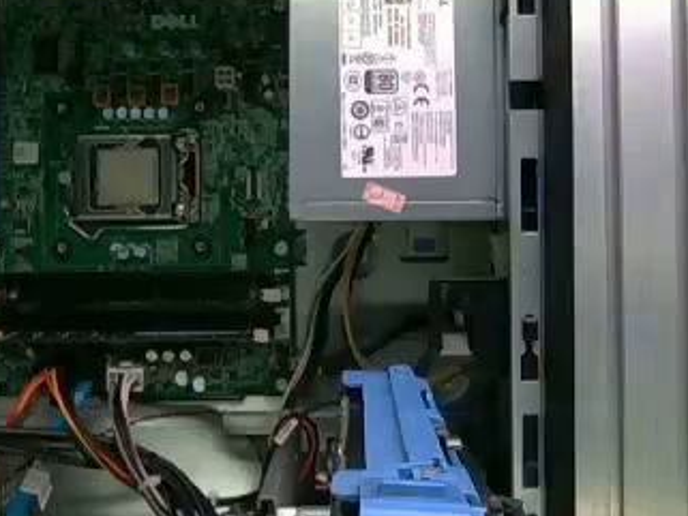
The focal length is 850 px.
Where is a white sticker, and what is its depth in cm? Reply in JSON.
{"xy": [399, 125], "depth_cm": 31.6}
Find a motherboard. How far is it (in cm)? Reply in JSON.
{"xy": [65, 146], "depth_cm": 45.6}
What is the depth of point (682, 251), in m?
0.47
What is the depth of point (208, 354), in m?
0.46
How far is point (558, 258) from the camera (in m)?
0.30
